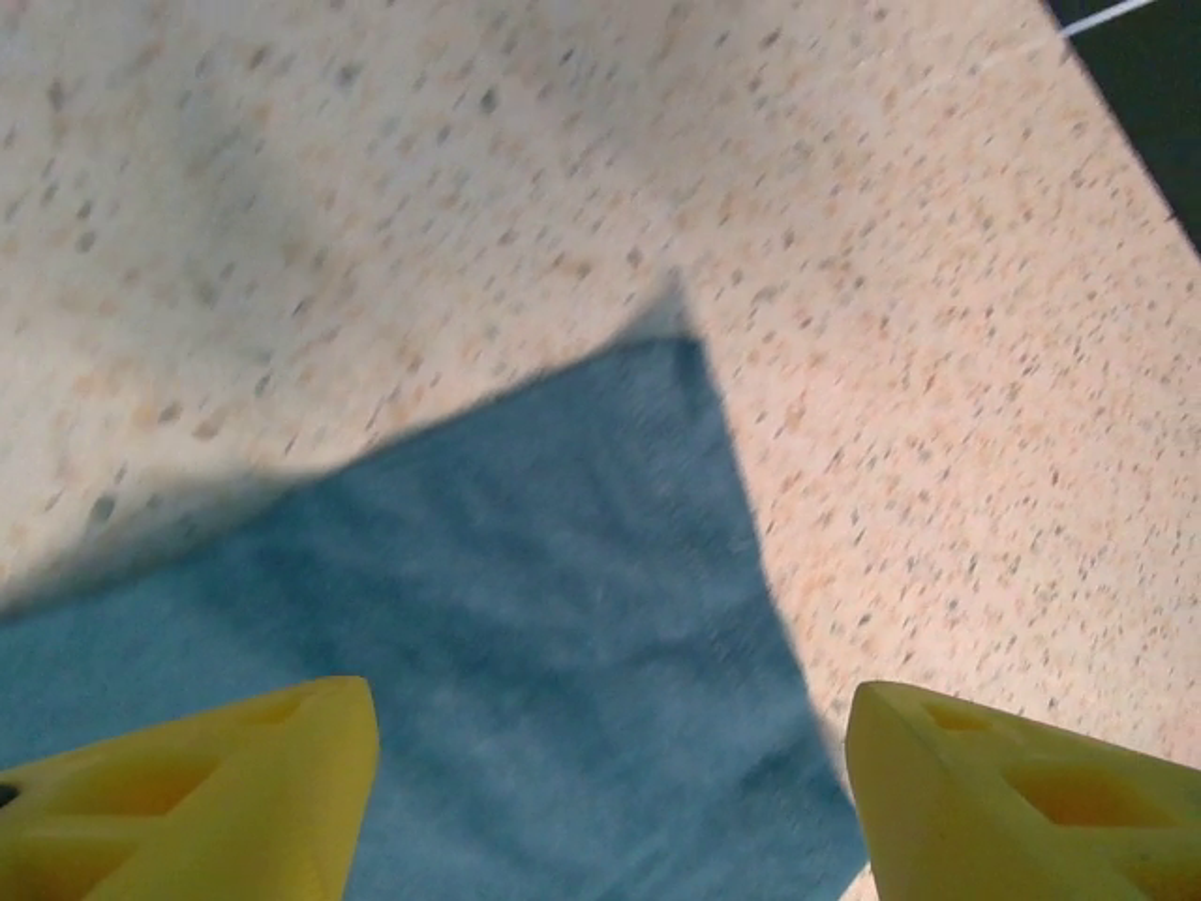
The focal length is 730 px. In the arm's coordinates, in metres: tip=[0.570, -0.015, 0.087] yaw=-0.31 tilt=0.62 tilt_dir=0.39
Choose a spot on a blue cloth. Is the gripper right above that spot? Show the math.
Blue cloth: pixel (535, 577)
Where the gripper would land: (455, 586)
Error right in the image ≈ 0.018 m
Error up in the image ≈ 0.000 m
Image right, in the arm's axes = (cos(yaw), sin(yaw)) = (cos(-0.31), sin(-0.31)) = (0.952, -0.305)
Image up, in the arm's axes = (-sin(yaw), cos(yaw)) = (0.305, 0.952)
Move = error right × image right + error up × image up = 0.018 × (0.952, -0.305) + 0.000 × (0.305, 0.952) = (0.017, -0.005) m
New position = tip + move = (0.570, -0.015) + (0.017, -0.005) = (0.587, -0.020) m
Length of the move = √(0.017² + (-0.005)²) = 0.018 m
Lined up (within 0.02 m)? 0.018 < 0.02, so yes
